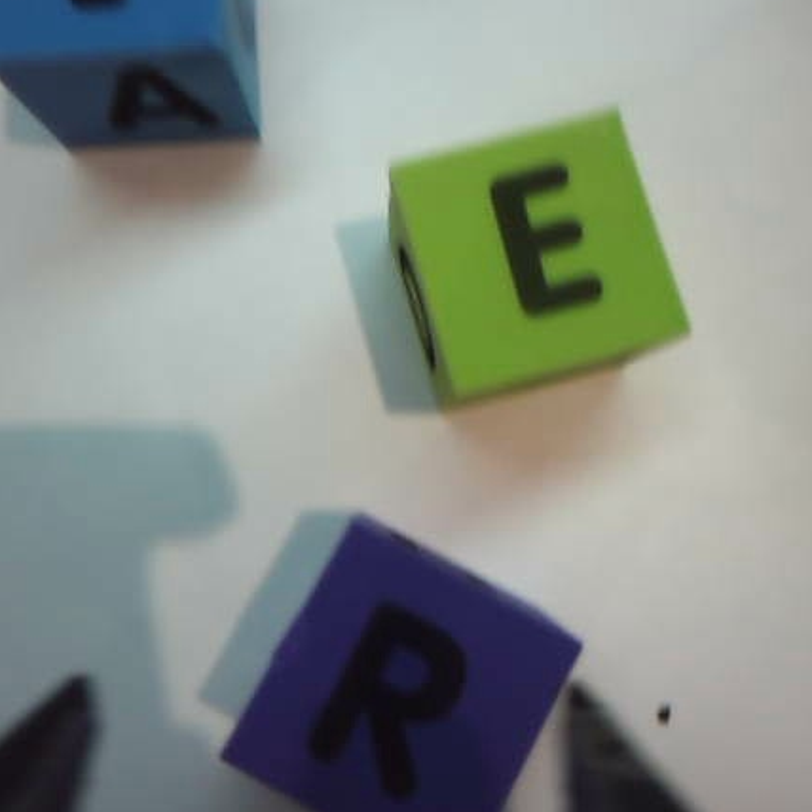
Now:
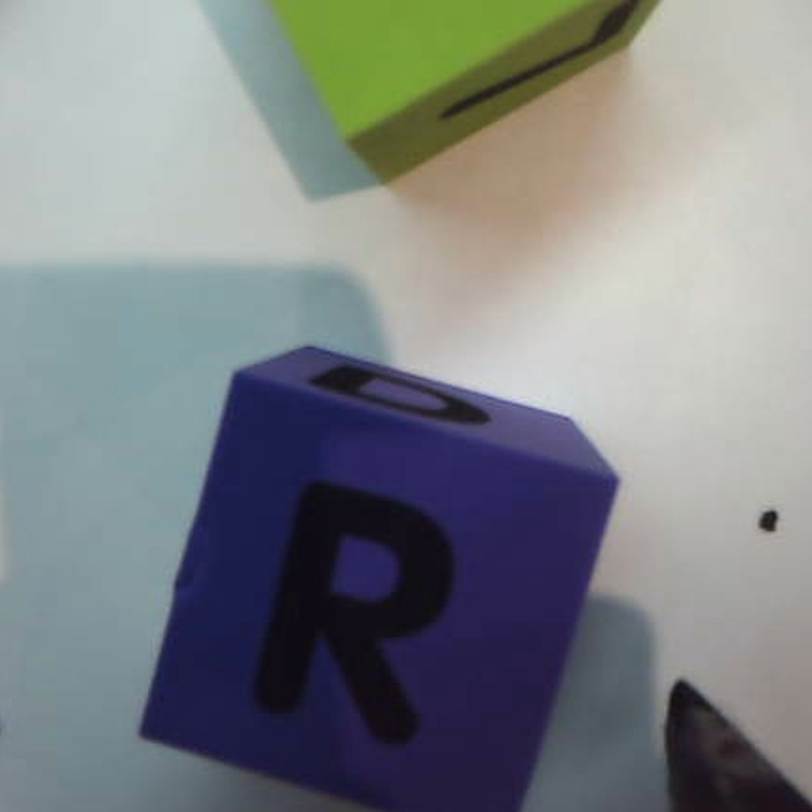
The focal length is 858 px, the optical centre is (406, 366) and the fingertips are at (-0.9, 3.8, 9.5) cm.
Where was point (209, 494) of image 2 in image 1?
[315, 596]
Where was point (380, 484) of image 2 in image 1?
[428, 614]
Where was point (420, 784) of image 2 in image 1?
out of view
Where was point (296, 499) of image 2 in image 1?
[370, 612]
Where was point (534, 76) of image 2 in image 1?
[562, 375]
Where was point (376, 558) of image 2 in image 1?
[414, 664]
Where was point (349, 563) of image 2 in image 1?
[395, 664]
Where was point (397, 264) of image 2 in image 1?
[440, 471]
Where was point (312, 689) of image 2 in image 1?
[349, 748]
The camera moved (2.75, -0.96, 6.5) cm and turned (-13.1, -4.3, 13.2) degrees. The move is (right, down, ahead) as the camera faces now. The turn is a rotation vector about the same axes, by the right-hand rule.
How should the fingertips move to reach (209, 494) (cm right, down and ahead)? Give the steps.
Match in image 1: (315, 596)
Lens distortion: small
Corrected for the turn = (315, 596) rotated by (13.1, 4.3, -13.2) degrees = (412, 402)
Parallax in x = 412 - 209 = 203 px
Pixels from centre = 412 - 406 = 6 px
Depth = (focal length * move right - pixels from centre * move ahead) / parallax = (858 * 2.75 - 6 * 6.5) / 203 = (2359.5 - 39) / 203 = 2320.5 / 203 = 11.4 cm
Right of the camera = (x - centre x) * depth / focal length = (209 - 406) * 11.4 / 858 = -2.6 cm
Down from the camera = (y - centre y) * depth / focal length = (494 - 366) * 11.4 / 858 = 1.7 cm
From the fingertips = (right, down, depth) - fingertips = (-2.6, 1.7, 11.4) - (-0.9, 3.8, 9.5) = (-1.7, -2.1, 1.9) cm
Between the fingers? no
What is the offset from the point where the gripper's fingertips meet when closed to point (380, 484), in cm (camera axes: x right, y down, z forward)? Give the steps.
Match in image 1: (428, 614)
Lens distortion: small
Corrected for the turn = (428, 614) rotated by (13.1, 4.3, -13.2) degrees = (523, 395)
Parallax in x = 523 - 380 = 143 px
Pixels from centre = 523 - 406 = 117 px
Depth = (focal length * move right - pixels from centre * move ahead) / parallax = (858 * 2.75 - 117 * 6.5) / 143 = (2359.5 - 760.5) / 143 = 1599 / 143 = 11.2 cm
Right of the camera = (x - centre x) * depth / focal length = (380 - 406) * 11.2 / 858 = -0.3 cm
Down from the camera = (y - centre y) * depth / focal length = (484 - 366) * 11.2 / 858 = 1.5 cm
From the fingertips = (right, down, depth) - fingertips = (-0.3, 1.5, 11.2) - (-0.9, 3.8, 9.5) = (0.6, -2.3, 1.7) cm
Between the fingers? no
